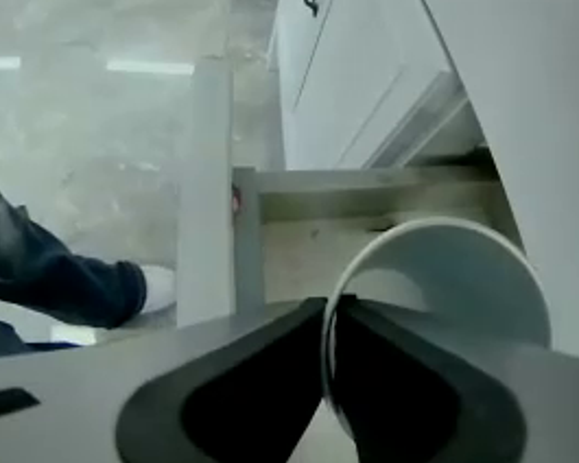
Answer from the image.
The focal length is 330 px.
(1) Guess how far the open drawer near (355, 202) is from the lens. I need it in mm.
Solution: Looks like 223 millimetres.
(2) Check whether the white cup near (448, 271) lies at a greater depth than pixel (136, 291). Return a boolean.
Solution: false
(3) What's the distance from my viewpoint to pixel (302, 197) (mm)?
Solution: 206 millimetres from the camera.
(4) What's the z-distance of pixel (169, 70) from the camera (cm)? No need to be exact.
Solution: Roughly 85 centimetres.
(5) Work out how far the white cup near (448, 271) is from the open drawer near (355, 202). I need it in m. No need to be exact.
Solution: Around 0.11 metres, point to point.
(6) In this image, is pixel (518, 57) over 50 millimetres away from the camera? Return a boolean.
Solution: true
